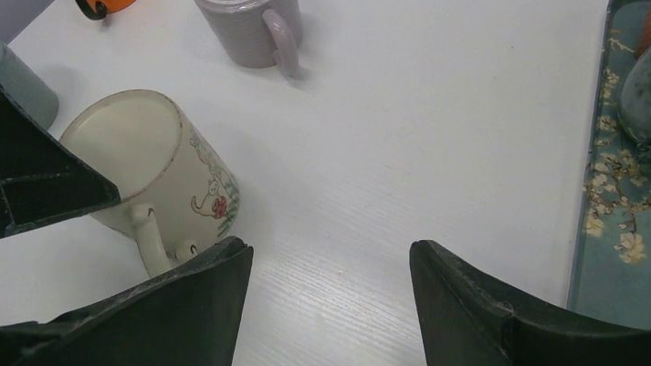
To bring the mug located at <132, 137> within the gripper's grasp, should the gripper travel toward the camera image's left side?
Yes.

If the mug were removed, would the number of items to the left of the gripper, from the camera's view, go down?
Yes.

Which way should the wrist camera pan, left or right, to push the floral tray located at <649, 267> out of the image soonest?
Left.

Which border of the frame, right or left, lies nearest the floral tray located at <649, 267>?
Right.

